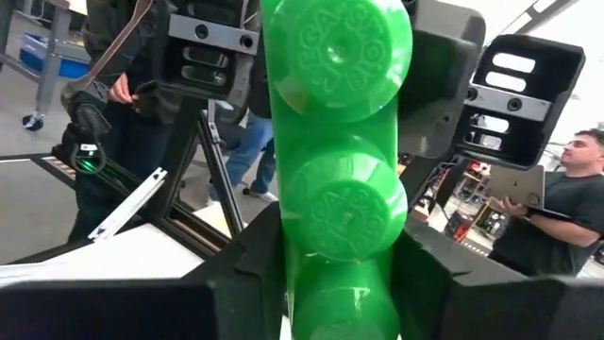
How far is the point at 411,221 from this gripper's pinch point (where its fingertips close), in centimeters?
3.1

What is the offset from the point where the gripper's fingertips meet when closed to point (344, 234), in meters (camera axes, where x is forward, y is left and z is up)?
(-0.038, 0.000, 0.004)

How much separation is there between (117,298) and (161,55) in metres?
0.134

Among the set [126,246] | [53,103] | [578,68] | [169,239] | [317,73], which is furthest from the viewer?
[53,103]

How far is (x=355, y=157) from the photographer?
0.073m

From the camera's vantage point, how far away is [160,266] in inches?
19.26

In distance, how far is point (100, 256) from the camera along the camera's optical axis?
457 mm

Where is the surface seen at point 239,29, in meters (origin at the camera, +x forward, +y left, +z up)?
(0.133, 0.026, 0.062)

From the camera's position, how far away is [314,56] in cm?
6.5

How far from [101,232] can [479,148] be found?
1.753ft

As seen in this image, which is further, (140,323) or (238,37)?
(238,37)

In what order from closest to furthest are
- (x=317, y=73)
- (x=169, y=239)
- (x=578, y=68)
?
1. (x=317, y=73)
2. (x=578, y=68)
3. (x=169, y=239)

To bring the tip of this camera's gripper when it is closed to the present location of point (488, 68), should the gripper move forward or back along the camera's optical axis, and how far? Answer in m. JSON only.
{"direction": "forward", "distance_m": 0.028}

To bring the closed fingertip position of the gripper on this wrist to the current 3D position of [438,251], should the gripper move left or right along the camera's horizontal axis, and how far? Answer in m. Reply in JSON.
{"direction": "right", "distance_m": 0.021}

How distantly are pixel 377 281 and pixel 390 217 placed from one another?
19 mm

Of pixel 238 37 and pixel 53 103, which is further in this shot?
pixel 53 103

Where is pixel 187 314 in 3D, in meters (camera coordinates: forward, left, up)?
(0.035, 0.013, -0.016)

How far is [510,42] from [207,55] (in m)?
0.136

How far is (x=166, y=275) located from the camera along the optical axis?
0.477m

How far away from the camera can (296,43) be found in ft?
0.215

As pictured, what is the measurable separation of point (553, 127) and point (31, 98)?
3987 mm

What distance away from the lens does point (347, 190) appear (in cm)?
6.9

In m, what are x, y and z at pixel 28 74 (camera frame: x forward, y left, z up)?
(3.047, 2.700, 0.982)

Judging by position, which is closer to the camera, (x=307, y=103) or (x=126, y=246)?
(x=307, y=103)

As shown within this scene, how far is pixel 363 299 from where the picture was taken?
7.3 cm

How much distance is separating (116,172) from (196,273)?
79.9cm

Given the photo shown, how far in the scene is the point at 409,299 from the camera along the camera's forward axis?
0.078 meters
